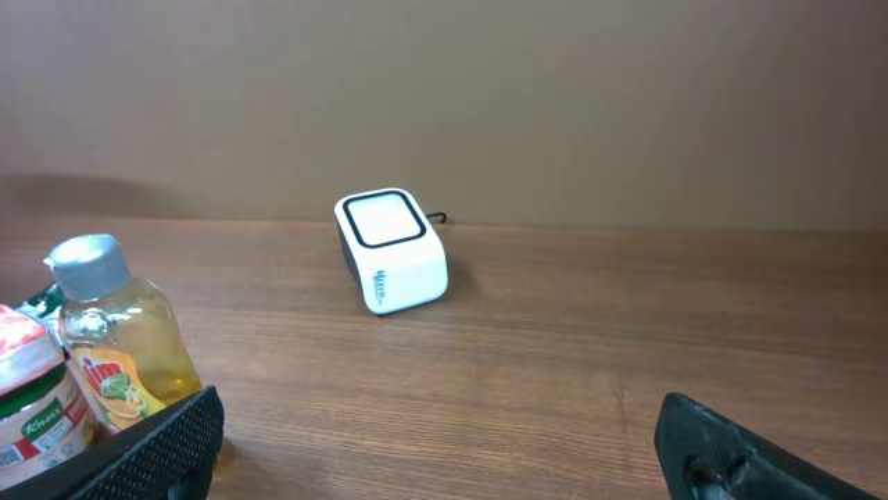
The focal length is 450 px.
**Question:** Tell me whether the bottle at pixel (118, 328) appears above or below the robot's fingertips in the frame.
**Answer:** above

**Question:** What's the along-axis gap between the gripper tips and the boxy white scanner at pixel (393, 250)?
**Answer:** 32.8 cm

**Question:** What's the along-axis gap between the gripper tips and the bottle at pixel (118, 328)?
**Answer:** 13.0 cm

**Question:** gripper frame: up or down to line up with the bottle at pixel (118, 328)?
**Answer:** down

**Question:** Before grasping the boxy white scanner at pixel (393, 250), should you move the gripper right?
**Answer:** no

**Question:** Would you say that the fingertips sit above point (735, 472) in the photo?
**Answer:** yes

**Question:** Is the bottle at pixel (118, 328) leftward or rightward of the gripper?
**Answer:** left

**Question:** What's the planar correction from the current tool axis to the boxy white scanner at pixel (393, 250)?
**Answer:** left by 4.7 cm / down by 11.3 cm

